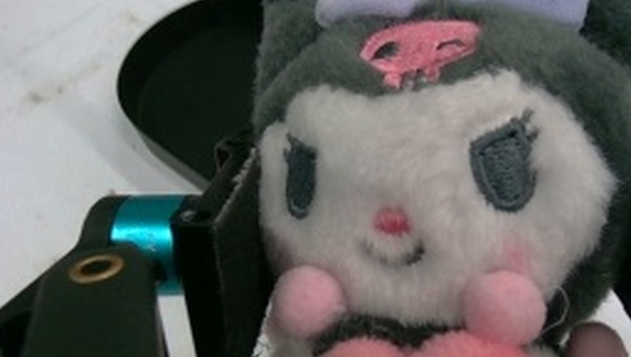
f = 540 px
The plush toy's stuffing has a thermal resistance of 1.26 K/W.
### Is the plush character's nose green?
No, it's pinkish red.

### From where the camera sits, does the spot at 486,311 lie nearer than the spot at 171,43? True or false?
True.

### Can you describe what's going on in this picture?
A plush character with a pale furry face, a dark grey hood and a pink skull emblem fills much of the view. Beside it are some black parts with a shiny teal cylinder, and a round black object rests on a whitish surface behind. What looks like a fingertip shows at the lower right edge.

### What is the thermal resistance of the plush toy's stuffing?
The stuffing's thermal resistance is 1.26 K/W.

